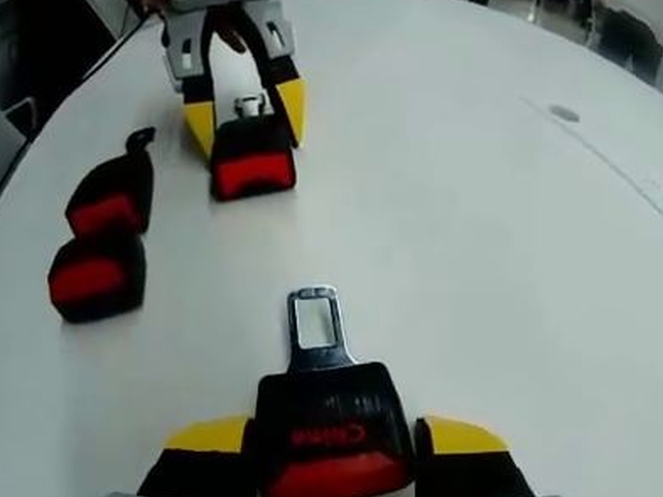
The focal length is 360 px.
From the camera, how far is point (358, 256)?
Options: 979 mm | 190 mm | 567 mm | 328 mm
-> 190 mm
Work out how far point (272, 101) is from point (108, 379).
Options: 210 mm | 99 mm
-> 210 mm
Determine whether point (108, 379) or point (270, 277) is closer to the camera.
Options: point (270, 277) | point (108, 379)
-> point (108, 379)
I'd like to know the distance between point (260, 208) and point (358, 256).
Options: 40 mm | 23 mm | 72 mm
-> 72 mm
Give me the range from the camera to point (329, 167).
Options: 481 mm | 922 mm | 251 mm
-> 251 mm
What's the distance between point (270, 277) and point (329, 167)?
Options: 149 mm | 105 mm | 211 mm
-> 105 mm
